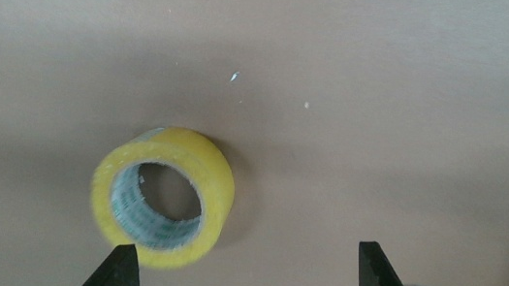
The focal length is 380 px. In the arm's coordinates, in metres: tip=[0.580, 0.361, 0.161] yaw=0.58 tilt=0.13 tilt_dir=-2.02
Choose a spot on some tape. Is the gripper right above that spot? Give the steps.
Tape: at (167, 242)
Where the gripper would land: (280, 149)
Error right in the picture ~ -0.092 m
Error up in the picture ~ -0.073 m
Picture right, in the arm's axes = (cos(yaw), sin(yaw)) = (cos(0.58), sin(0.58)) = (0.836, 0.548)
Picture up, in the arm's axes = (-sin(yaw), cos(yaw)) = (-0.548, 0.836)
Move = error right * picture right + error up * picture up = -0.092 * (0.836, 0.548) + (-0.073) * (-0.548, 0.836) = (-0.037, -0.111) m
New position = tip + move = (0.580, 0.361) + (-0.037, -0.111) = (0.543, 0.250) m
Length of the move = sqrt((-0.037)**2 + (-0.111)**2) = 0.117 m
Lined up (within 0.02 m)? 0.117 >= 0.02, so no
